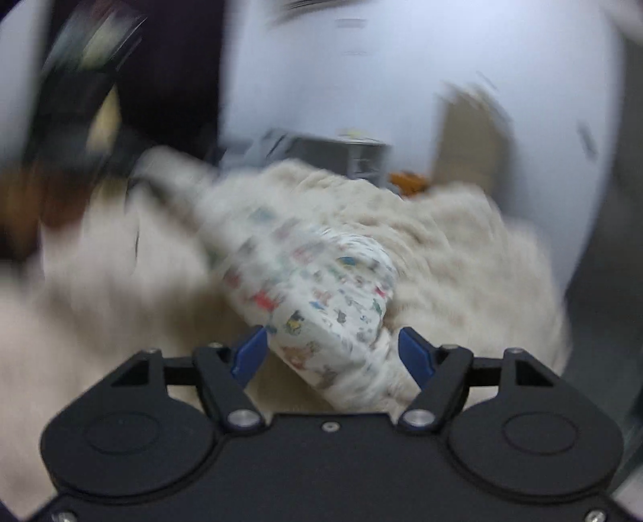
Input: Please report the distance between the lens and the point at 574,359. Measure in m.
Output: Roughly 1.07 m
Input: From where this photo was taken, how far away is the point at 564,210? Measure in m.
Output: Roughly 1.52 m
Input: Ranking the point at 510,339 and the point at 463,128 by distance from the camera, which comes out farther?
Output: The point at 463,128
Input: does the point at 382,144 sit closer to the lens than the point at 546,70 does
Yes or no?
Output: No
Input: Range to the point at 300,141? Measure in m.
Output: Roughly 2.45 m
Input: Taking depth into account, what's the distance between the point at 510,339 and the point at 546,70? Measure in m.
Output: Roughly 2.00 m
